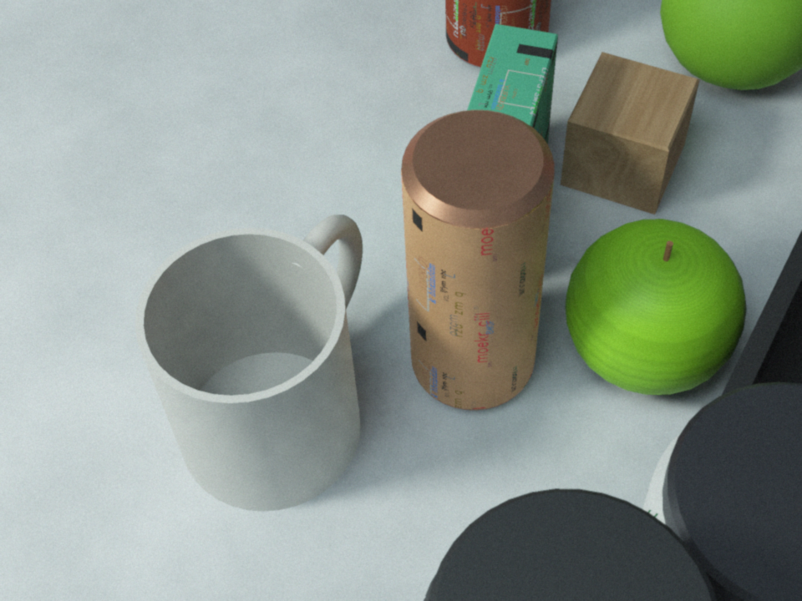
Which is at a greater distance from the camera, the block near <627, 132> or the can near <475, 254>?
block
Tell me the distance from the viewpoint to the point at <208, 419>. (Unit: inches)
17.3
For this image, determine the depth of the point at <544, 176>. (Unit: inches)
16.5
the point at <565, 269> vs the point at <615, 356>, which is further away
point at <565, 269>
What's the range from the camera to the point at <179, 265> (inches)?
18.3
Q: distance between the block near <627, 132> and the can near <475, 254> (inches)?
6.0
